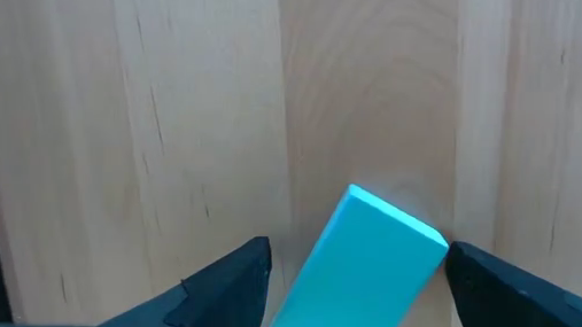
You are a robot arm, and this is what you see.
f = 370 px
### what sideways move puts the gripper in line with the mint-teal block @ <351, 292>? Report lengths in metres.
0.003 m to the left

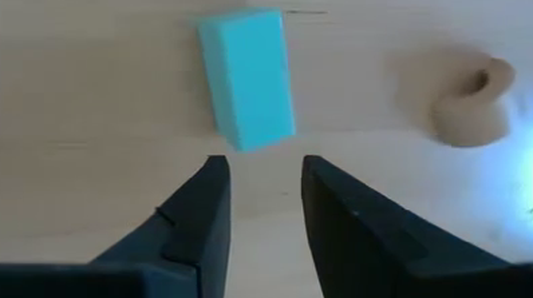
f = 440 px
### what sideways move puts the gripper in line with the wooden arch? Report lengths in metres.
0.148 m to the right

